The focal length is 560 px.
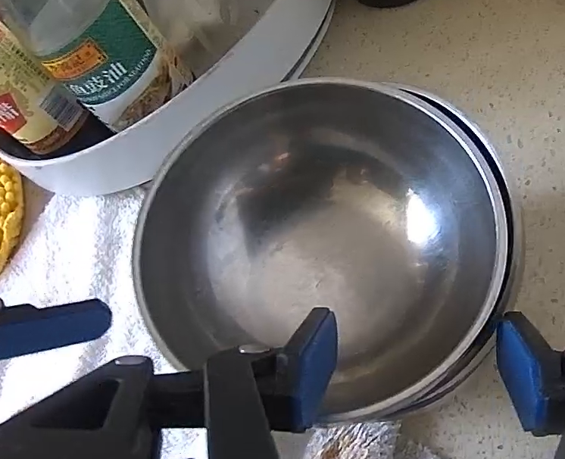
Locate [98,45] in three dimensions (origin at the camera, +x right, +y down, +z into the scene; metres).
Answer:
(-0.093, -0.086, 0.257)

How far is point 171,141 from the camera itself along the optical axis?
305 mm

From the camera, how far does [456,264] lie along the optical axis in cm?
15.8

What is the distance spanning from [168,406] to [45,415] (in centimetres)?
2.2

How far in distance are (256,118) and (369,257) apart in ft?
0.187

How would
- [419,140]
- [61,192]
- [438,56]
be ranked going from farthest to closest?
[61,192] → [438,56] → [419,140]

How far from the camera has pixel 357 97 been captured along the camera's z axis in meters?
0.170

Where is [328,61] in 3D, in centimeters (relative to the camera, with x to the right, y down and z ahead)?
(2.6, -10.2, 33.6)

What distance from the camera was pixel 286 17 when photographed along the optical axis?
0.981 feet

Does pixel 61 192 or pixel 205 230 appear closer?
pixel 205 230

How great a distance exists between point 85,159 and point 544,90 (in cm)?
25.5

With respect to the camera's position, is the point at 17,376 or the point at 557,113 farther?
the point at 17,376

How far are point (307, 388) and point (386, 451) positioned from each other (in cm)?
14.0

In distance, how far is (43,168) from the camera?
12.39 inches

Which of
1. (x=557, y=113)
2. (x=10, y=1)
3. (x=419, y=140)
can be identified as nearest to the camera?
(x=419, y=140)

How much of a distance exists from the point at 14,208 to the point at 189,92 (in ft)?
0.592

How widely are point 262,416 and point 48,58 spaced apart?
0.239m

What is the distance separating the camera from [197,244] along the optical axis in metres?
0.182

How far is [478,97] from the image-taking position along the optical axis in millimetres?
284

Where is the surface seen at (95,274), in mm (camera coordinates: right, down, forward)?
(-113, 28, 328)

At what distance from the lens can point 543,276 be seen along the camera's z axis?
233 millimetres

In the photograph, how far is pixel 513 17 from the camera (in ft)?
0.981

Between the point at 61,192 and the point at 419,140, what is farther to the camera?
the point at 61,192
